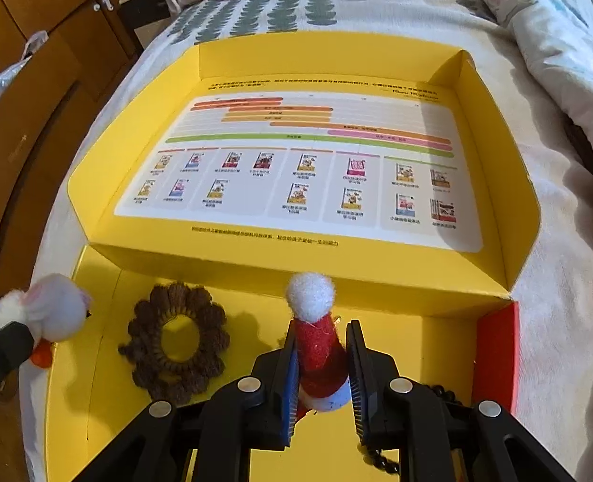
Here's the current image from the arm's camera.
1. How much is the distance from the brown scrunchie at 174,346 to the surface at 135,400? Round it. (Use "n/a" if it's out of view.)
6 centimetres.
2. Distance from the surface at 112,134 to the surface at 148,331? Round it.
17 centimetres.
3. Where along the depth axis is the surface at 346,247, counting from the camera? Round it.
17 centimetres.
